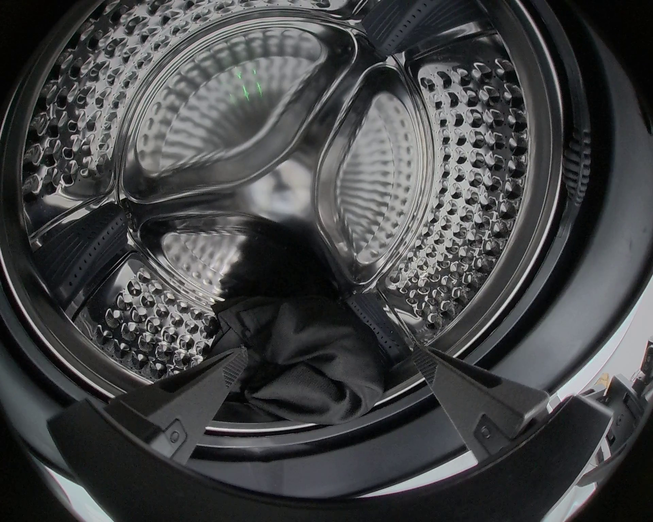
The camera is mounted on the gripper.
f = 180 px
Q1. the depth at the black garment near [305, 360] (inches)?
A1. Roughly 5.6 in from the viewpoint.

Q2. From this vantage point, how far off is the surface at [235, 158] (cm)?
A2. Looks like 16.9 cm.

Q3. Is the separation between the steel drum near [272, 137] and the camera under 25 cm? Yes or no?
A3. Yes

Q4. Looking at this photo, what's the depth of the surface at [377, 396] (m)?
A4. Roughly 0.128 m from the viewpoint.

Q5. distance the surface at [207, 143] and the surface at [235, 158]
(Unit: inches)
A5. Somewhere around 1.7 in.

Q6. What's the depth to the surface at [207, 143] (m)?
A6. Its depth is about 0.157 m.

